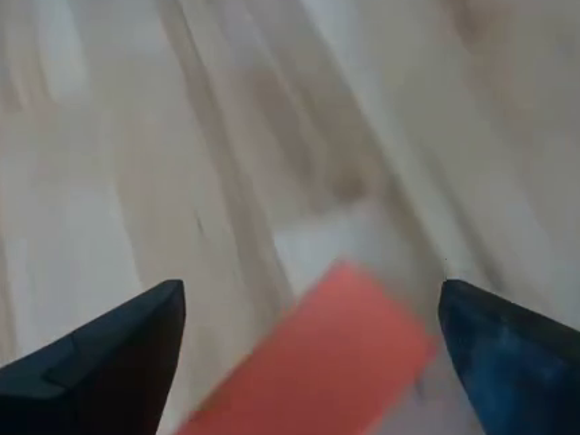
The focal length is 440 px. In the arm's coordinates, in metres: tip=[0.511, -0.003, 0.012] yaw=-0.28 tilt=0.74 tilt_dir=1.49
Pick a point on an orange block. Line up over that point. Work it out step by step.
Orange block: pixel (291, 412)
Spot straight below the gripper: (324, 315)
Offset right in the image ~ -0.006 m
Offset up in the image ~ -0.026 m
Image right, in the arm's axes = (cos(yaw), sin(yaw)) = (cos(-0.28), sin(-0.28)) = (0.961, -0.276)
Image up, in the arm's axes = (-sin(yaw), cos(yaw)) = (0.276, 0.961)
Move = offset right * image right + offset up * image up = -0.006 * (0.961, -0.276) + (-0.026) * (0.276, 0.961) = (-0.013, -0.023) m
Goal = tip + move = (0.511, -0.003) + (-0.013, -0.023) = (0.498, -0.026) m
Distance to move = sqrt((-0.013)**2 + (-0.023)**2) = 0.026 m
Lined up to begin with (within 0.02 m)? 0.026 >= 0.02, so no
